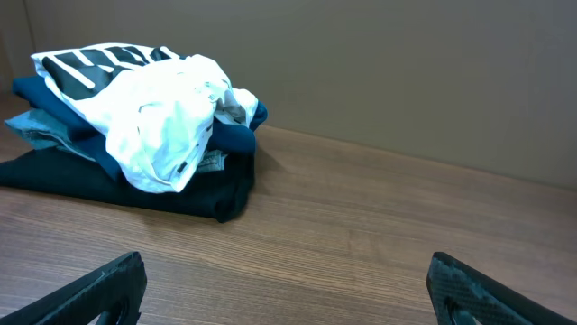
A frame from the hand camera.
Could you tell me how far to the left or right the black garment at (47,171) is from the fingers? Answer in cm.
Answer:
27.8 centimeters left
Does the TCP fall short of the black garment at (47,171) after 10 centimeters along its heading? True or false?
Answer:
True
